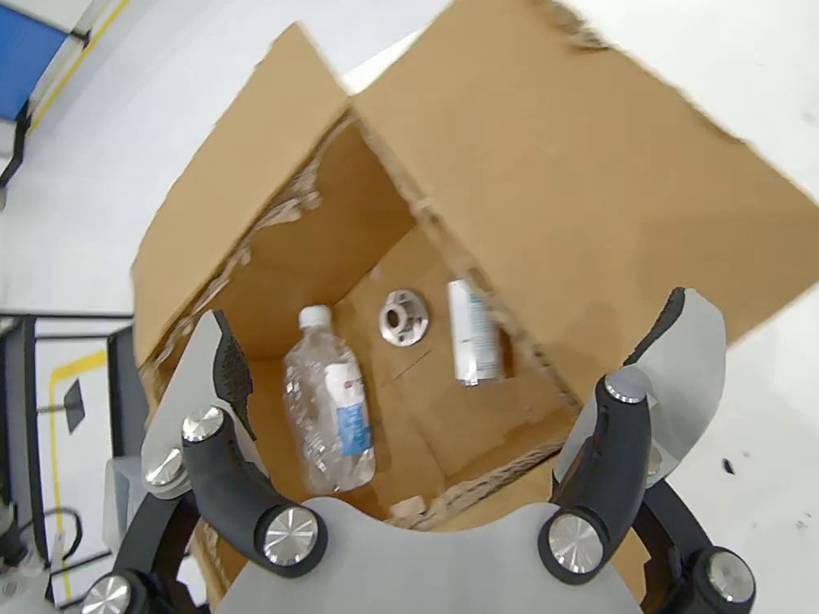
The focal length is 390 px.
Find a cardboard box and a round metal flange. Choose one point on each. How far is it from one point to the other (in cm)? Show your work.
Cardboard box: at (518, 157), depth: about 20.4 cm
Round metal flange: at (402, 317), depth: about 37.5 cm
Gap in the image plane: about 12.8 cm
Depth gap = 37.5 - 20.4 = 17.1 cm
Straight-line distance = sqrt(gap in the image plane^2 + depth gap^2) = sqrt(12.8^2 + 17.1^2) = 21.4 cm
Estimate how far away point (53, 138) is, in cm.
285.0
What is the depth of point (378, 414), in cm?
39.7
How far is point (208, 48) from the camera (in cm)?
190.0
